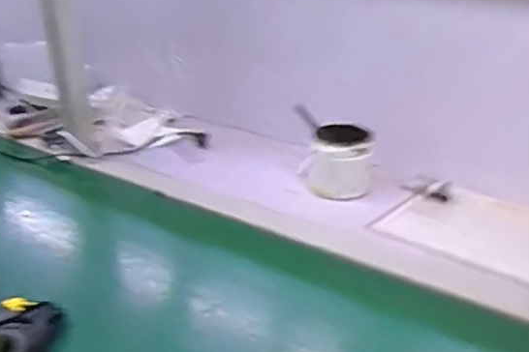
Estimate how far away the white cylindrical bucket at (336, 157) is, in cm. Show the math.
Opposite edges: (337, 122), (337, 201)
True size ≈ 12.1 cm
Apparent size = 201 - 122 = 79 px
Focal length ≈ 640 px
Depth = focal length * true size / apparent size = 640 * 12.1 / 79 = 98.0 cm
